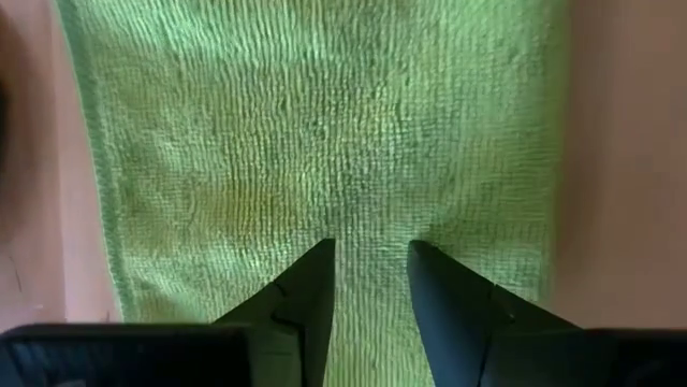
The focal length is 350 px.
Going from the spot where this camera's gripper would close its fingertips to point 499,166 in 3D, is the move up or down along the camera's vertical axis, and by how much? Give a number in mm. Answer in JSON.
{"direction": "up", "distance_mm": 28}

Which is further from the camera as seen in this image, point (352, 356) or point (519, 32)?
point (352, 356)

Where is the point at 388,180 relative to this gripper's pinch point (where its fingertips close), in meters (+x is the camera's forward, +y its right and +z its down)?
(0.003, 0.003, -0.024)

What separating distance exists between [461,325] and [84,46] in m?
0.142

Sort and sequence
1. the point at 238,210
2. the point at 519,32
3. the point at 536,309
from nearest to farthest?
1. the point at 536,309
2. the point at 519,32
3. the point at 238,210

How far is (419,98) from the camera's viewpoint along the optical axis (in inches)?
4.12

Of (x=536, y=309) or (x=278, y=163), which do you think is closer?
(x=536, y=309)

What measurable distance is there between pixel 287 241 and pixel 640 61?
0.389 feet

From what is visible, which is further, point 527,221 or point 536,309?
point 527,221

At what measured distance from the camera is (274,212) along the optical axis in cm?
12.0

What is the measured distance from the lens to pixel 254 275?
0.127m

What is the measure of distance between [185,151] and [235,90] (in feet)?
0.092

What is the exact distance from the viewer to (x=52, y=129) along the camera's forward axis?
0.412ft

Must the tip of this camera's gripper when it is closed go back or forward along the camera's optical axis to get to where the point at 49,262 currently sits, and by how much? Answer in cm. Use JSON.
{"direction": "forward", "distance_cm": 3.1}

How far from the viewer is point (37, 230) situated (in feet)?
0.451

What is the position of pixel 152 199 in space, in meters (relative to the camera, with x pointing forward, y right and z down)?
(0.126, -0.070, 0.001)

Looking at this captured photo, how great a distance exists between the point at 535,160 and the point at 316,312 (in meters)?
0.081

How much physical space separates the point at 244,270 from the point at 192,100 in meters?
0.062

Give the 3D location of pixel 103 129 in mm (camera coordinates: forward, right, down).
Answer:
(122, -86, -24)

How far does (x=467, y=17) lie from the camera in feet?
0.320

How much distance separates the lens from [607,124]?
101mm

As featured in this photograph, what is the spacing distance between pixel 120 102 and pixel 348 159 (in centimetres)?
8.1

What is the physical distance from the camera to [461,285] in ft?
0.245

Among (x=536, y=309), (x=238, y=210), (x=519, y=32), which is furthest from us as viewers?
(x=238, y=210)

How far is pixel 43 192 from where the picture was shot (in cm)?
13.3

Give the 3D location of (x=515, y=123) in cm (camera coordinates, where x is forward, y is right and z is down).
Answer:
(10.3, 5.1, -2.2)

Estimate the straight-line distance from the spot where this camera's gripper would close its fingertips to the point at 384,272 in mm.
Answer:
13
